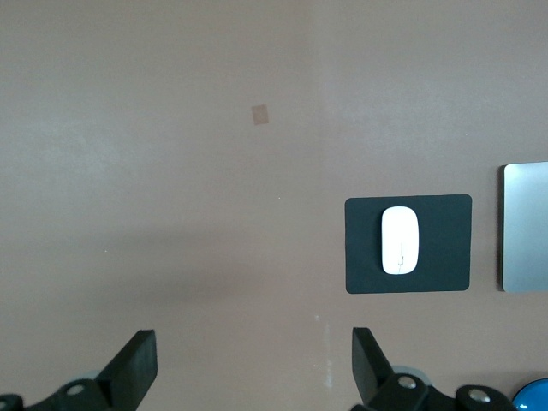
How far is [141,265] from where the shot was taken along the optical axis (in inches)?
22.23

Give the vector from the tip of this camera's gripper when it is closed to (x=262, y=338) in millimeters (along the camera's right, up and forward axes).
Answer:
(-14, -163, 412)

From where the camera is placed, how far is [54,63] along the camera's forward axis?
1.722 feet

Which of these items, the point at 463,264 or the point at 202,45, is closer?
the point at 202,45

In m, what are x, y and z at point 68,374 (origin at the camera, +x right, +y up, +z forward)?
(-0.376, -0.299, 0.594)

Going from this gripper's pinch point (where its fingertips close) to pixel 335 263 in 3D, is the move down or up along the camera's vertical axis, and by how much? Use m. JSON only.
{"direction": "down", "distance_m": 0.028}

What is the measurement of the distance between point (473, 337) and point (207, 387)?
1.551 feet

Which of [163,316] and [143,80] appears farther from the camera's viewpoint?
[163,316]

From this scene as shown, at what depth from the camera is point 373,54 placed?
1.675ft

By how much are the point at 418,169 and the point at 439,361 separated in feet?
1.103

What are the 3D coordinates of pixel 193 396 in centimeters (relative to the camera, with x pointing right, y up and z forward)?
(-14.9, -33.7, 59.4)

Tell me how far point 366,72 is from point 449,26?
0.460 ft

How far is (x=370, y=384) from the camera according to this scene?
119 mm

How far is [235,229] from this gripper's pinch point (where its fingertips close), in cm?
39.3

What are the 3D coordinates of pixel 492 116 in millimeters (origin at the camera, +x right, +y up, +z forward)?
(340, 145, 518)

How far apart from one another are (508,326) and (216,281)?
505 millimetres

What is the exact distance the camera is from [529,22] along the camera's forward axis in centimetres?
49.9

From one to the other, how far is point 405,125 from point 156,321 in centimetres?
53.2

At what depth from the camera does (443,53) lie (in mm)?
508

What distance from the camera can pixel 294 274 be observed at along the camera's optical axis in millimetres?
559

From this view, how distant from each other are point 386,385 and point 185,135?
0.499 meters

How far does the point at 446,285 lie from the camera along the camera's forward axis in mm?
555

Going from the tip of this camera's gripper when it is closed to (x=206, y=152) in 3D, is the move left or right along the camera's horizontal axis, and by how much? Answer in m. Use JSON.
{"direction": "left", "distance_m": 0.103}

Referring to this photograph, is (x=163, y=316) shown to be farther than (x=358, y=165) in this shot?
Yes

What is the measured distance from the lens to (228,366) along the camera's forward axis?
0.584m
